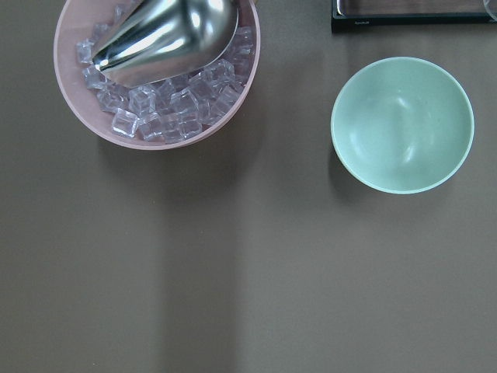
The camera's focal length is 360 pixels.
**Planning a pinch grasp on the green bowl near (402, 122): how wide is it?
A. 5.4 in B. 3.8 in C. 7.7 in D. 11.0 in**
A.

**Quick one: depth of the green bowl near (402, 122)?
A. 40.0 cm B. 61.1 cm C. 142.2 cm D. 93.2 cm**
A.

